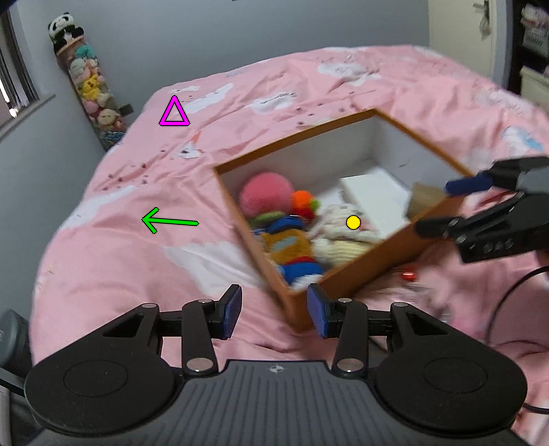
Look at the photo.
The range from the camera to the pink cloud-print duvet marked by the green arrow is 373 millimetres.
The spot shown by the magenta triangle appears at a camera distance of 803 millimetres.
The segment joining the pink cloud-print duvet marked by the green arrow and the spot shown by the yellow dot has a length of 313 millimetres.
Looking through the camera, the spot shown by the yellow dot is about 281 millimetres away.
